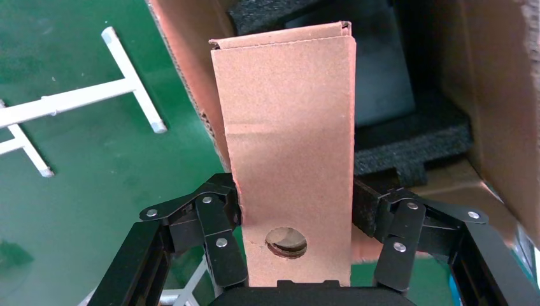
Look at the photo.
(1) the camera and the point at x=174, y=154 less than 2.4 m apart?
(a) Yes (b) No
Solution: (a) Yes
(2) the camera and the point at x=134, y=38 less than 1 m apart?
(a) Yes (b) No
Solution: (b) No
(3) the camera and the point at x=106, y=123 less than 0.85 m apart?
(a) No (b) Yes
Solution: (a) No
(4) the camera and the point at x=123, y=150 less than 3.1 m apart?
(a) No (b) Yes
Solution: (b) Yes
(5) the camera and the point at x=111, y=39 less than 0.76 m apart?
(a) No (b) Yes
Solution: (a) No
(6) the camera and the point at x=110, y=127 less than 0.7 m apart?
(a) Yes (b) No
Solution: (b) No
